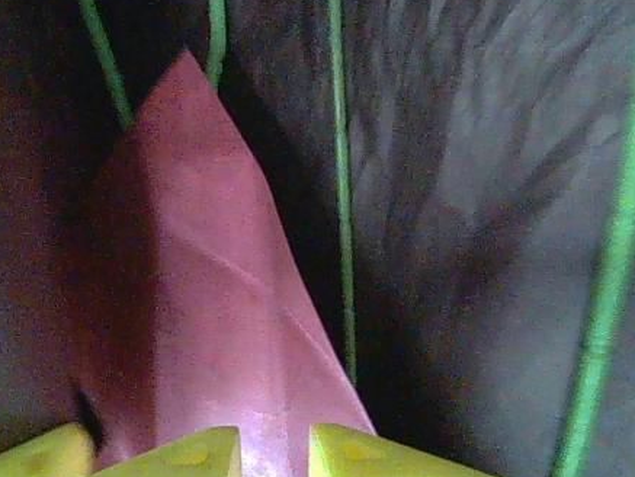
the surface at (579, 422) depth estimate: 13.8 cm
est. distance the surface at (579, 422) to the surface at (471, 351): 2.8 cm
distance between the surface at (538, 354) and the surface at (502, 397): 1.6 cm
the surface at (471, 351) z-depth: 14.9 cm
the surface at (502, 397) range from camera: 14.7 cm
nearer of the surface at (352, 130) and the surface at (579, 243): the surface at (579, 243)
